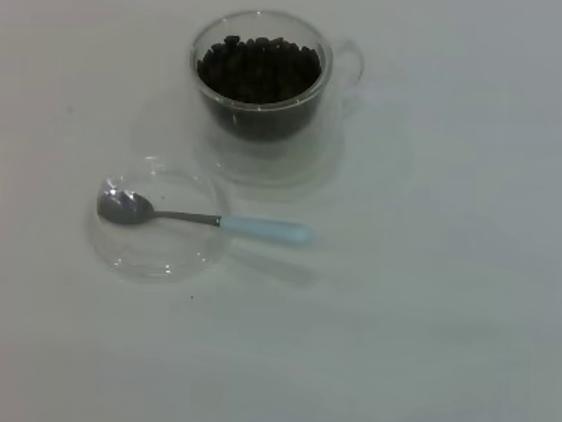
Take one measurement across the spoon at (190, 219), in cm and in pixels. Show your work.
True size ~ 12.7 cm
Opposite edges: (98, 198), (299, 245)
Size in the image = sqrt((299 - 98)**2 + (245 - 198)**2) = 206 px
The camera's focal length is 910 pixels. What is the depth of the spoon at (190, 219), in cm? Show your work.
Distance from the camera = focal length * true size / size in the image = 910 * 12.7 / 206 = 56.1 cm
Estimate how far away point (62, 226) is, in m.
0.563
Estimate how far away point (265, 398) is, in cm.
50.9
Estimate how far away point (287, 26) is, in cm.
57.4
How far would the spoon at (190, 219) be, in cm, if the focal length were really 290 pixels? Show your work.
Distance from the camera = focal length * true size / size in the image = 290 * 12.7 / 206 = 17.9 cm
